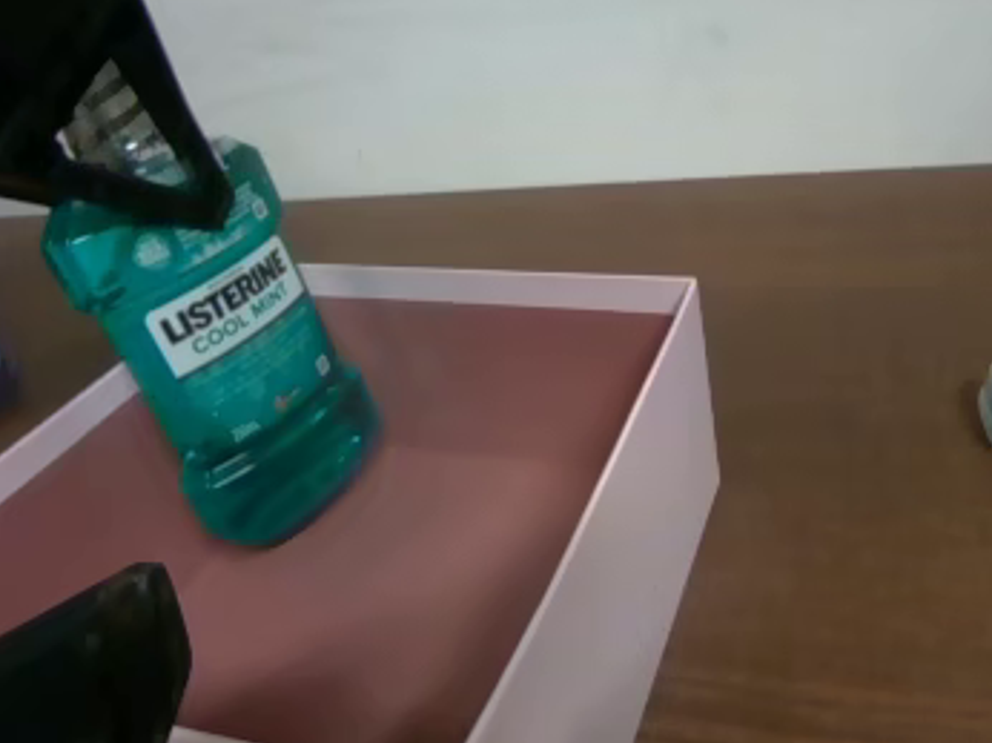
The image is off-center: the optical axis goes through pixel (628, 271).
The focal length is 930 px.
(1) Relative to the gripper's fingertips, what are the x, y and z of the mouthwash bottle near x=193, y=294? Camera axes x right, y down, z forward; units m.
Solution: (-0.140, -0.028, 0.204)
